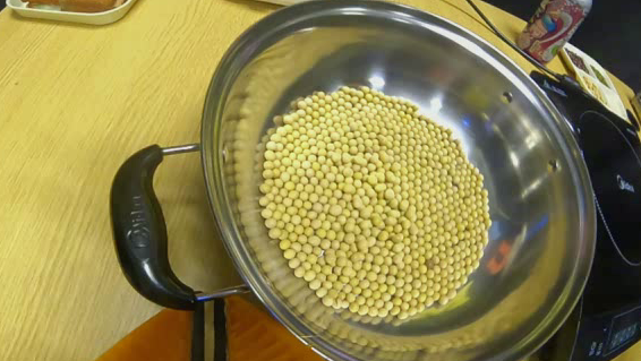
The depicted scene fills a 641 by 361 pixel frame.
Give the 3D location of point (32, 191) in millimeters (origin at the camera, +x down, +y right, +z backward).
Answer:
(12, -165, -162)

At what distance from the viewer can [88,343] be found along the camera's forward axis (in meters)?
0.14

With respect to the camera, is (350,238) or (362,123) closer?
(350,238)

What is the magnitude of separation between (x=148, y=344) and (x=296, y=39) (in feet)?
0.69

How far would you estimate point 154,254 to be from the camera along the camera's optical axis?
0.417 feet

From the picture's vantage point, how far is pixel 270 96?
22.2 centimetres

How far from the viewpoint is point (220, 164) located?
0.460 feet

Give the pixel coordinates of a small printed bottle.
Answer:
(557, 14)

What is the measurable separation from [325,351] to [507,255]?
0.18 meters

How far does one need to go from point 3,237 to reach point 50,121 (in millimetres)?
96

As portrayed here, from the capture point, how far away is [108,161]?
0.624ft

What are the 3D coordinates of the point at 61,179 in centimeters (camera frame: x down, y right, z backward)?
(0.2, -15.0, -17.3)

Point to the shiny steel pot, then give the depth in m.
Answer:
(522,152), 0.259 m

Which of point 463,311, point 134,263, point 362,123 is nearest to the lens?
point 134,263

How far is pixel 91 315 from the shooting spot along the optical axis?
0.476 feet

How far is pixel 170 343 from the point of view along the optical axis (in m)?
0.10

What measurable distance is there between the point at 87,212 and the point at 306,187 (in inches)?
5.10

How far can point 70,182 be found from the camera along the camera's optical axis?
0.17 m

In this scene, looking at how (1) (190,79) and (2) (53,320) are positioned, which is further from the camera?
(1) (190,79)

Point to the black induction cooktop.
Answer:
(618,220)
